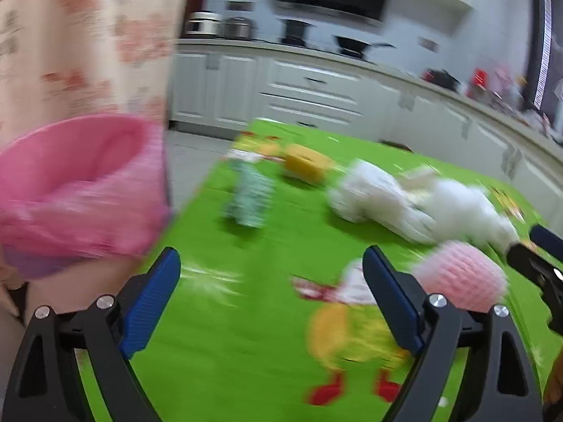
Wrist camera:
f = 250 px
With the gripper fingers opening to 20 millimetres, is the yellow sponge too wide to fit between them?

Yes.

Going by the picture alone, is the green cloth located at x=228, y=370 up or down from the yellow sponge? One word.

Down.

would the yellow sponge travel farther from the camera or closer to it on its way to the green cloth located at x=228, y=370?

Closer.

